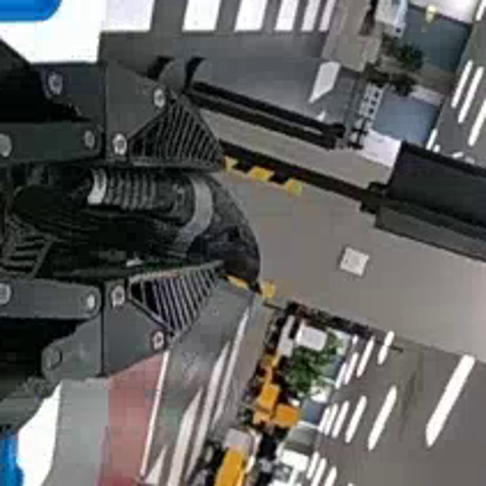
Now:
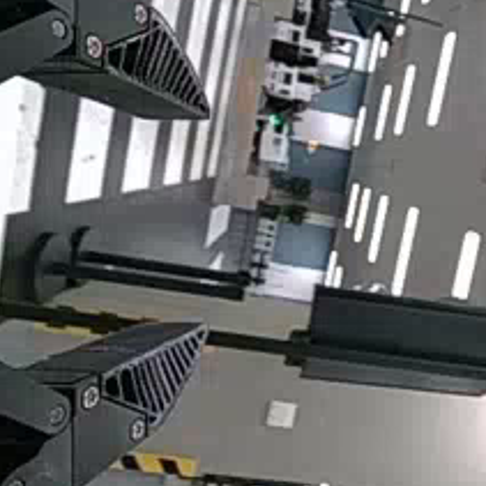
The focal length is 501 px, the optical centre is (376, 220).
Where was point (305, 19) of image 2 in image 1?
out of view
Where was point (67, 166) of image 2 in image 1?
out of view
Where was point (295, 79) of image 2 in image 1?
out of view
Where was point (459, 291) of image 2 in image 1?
out of view
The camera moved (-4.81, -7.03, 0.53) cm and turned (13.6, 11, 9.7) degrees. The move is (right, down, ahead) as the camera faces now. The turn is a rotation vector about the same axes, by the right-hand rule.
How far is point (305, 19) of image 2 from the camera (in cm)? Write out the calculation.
Match in image 1: out of view, so can't triangulate
Estimated depth: about 818.3 cm
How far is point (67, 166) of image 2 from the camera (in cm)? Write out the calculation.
Match in image 1: out of view, so can't triangulate
Estimated depth: about 224.2 cm
